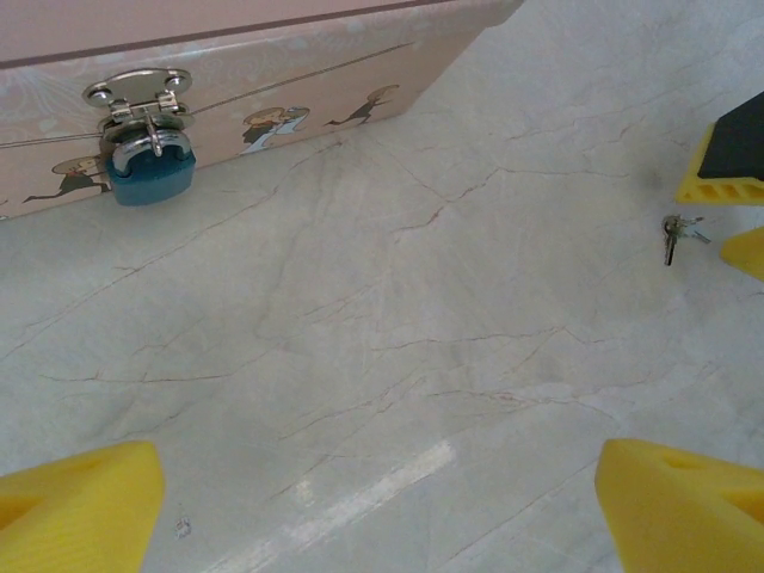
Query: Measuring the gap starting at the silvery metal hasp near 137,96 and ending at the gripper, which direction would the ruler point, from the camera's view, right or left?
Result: Right.
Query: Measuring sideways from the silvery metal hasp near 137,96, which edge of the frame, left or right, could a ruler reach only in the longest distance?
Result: Right.
